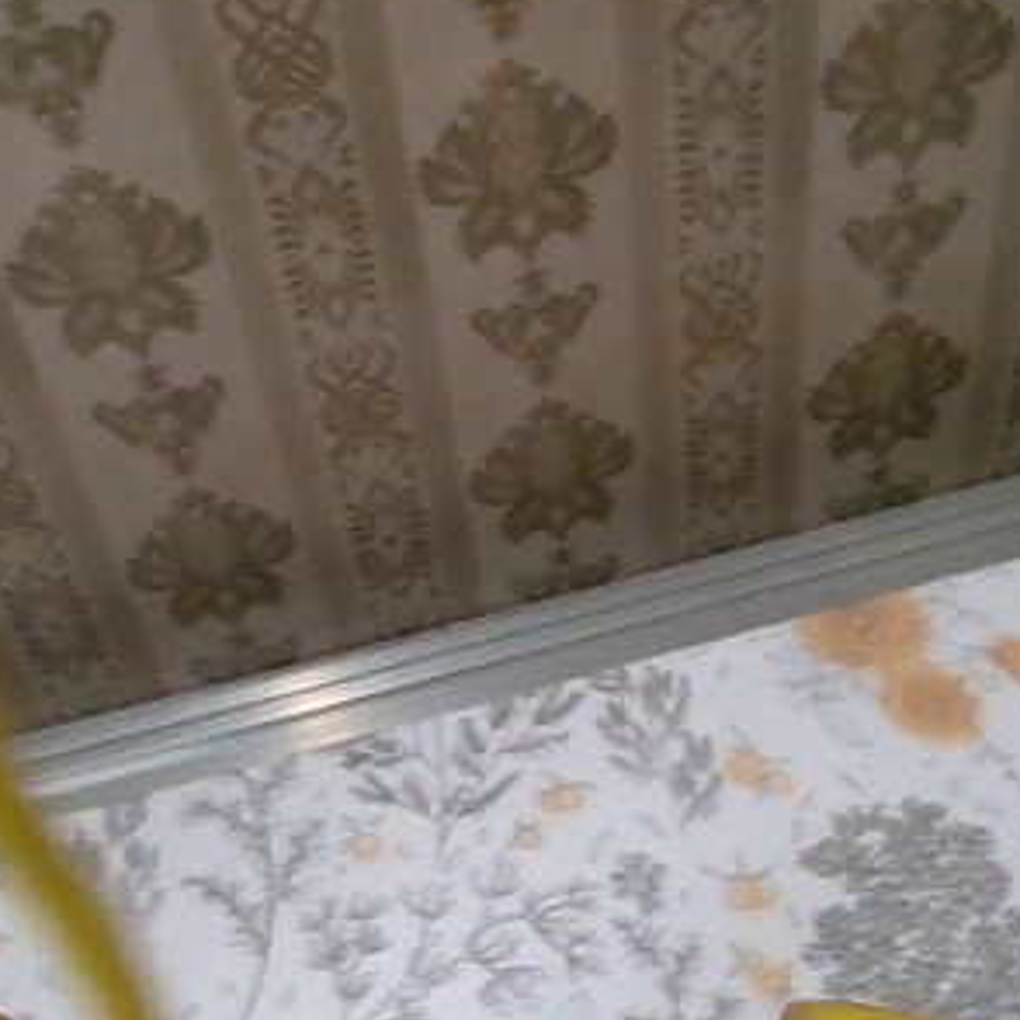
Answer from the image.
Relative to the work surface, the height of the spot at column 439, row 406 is 6cm.
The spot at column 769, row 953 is 0cm above the work surface.
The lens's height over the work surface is 38cm.
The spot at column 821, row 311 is 6cm above the work surface.
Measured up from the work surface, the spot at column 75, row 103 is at 21cm.
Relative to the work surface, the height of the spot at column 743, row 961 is 0cm.
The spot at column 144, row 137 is 20cm above the work surface.
